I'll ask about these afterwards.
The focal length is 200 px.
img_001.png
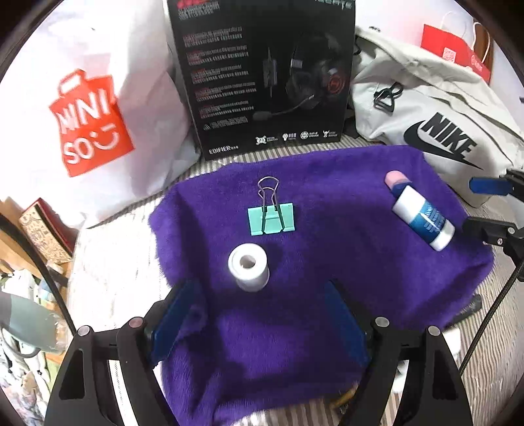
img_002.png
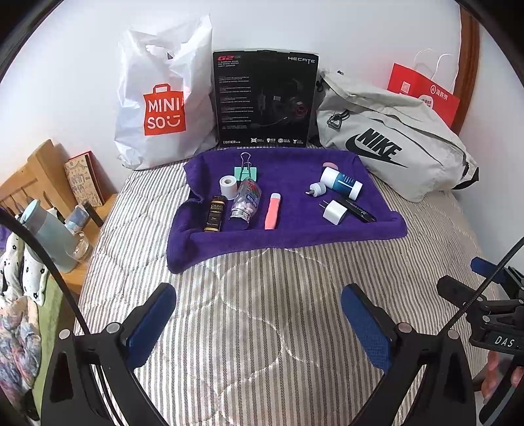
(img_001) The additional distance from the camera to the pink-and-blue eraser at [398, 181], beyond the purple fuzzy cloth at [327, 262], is twenty-seven millimetres.
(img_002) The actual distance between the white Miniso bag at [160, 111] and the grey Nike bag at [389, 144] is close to four hundred fifty-one millimetres.
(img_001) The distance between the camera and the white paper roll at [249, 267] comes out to one hundred fifty-two millimetres.
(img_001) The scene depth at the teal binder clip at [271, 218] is one hundred eighty-four millimetres.
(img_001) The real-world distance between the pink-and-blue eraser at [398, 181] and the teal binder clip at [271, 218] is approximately one hundred sixty-six millimetres.
